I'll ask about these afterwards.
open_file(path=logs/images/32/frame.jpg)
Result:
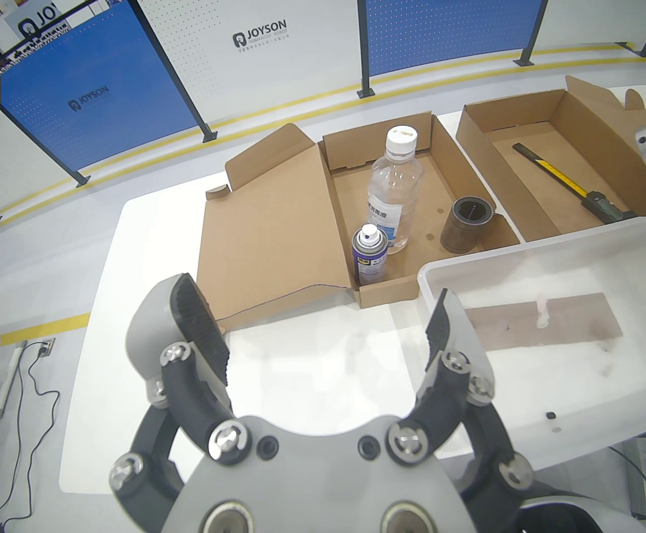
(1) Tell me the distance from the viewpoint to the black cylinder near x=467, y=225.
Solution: 31.1 cm
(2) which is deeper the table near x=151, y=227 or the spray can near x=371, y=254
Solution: the table
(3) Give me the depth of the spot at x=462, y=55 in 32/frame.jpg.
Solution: 195.0 cm
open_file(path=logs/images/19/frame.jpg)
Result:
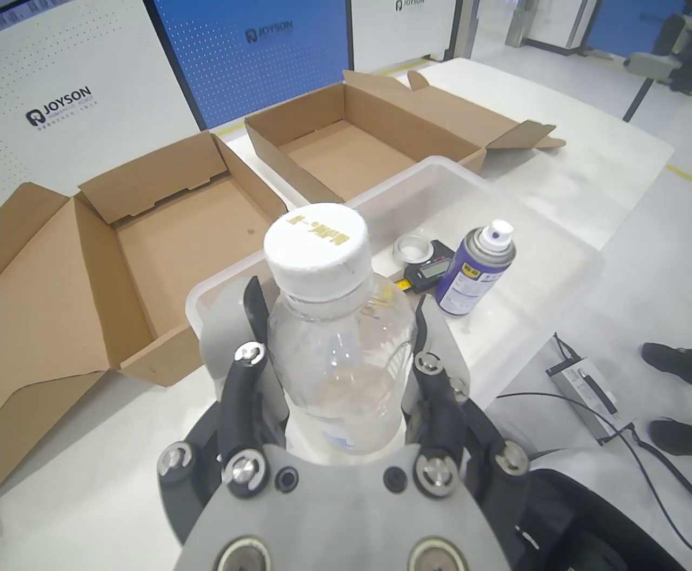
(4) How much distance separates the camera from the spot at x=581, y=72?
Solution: 261.0 cm
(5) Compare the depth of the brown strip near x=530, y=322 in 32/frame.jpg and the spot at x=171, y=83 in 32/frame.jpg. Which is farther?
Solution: the spot at x=171, y=83 in 32/frame.jpg
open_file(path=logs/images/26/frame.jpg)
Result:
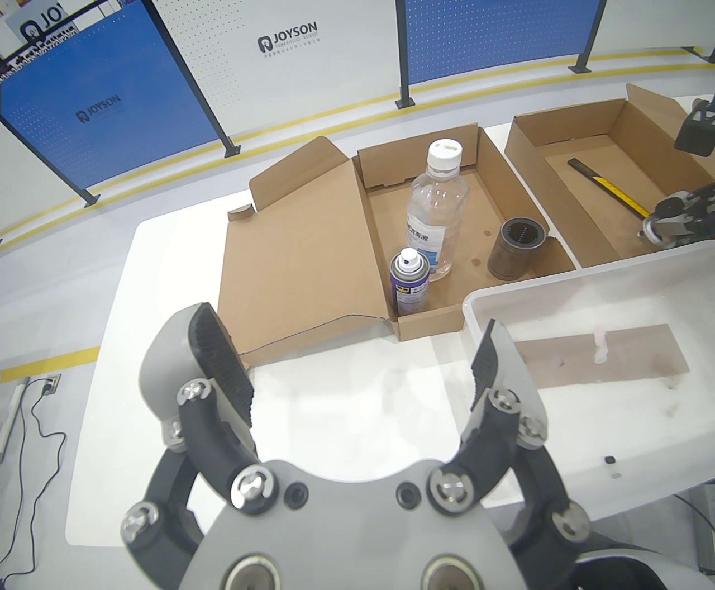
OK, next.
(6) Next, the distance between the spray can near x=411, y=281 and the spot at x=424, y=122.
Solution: 220.7 cm
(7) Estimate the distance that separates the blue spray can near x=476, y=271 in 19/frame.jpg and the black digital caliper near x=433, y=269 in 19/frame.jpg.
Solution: 8.7 cm
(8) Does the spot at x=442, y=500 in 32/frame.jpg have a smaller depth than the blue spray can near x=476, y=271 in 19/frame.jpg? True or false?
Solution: true
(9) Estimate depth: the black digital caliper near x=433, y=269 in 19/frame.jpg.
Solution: 29.9 cm
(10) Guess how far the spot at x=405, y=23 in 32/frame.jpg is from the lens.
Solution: 172.5 cm
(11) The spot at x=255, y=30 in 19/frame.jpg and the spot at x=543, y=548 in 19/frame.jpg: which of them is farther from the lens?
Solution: the spot at x=255, y=30 in 19/frame.jpg
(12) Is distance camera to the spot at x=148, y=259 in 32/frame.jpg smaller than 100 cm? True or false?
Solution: true
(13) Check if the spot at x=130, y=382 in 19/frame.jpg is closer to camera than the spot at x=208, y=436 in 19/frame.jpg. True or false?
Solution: false
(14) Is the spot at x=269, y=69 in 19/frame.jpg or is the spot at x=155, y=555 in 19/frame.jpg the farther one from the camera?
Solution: the spot at x=269, y=69 in 19/frame.jpg
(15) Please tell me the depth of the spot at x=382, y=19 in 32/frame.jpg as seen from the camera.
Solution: 170.0 cm
